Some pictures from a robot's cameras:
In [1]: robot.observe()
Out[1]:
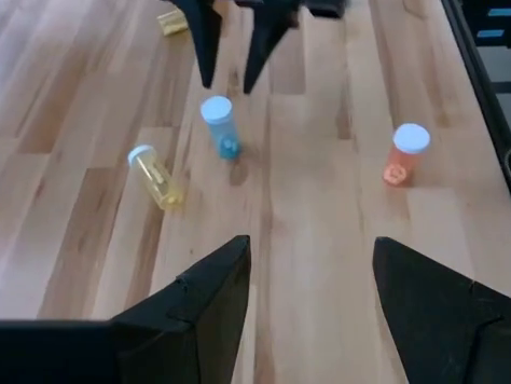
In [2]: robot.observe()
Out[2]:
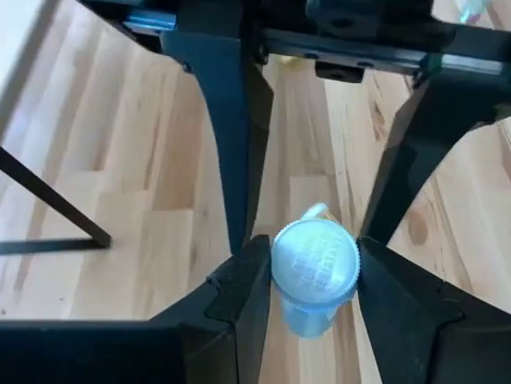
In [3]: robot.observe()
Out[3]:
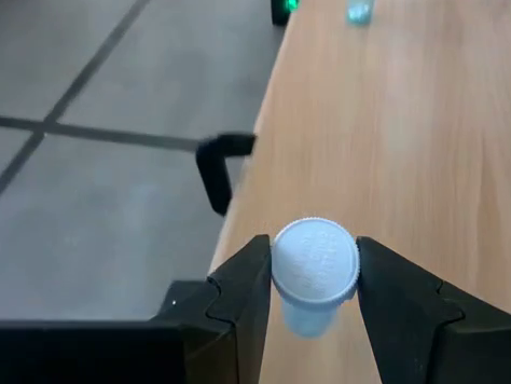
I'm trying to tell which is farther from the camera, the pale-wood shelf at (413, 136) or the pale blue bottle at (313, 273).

The pale-wood shelf.

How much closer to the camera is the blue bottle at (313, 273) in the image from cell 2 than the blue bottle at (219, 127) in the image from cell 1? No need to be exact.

0.21 meters.

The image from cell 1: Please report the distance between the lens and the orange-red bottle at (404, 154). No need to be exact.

0.27 meters.

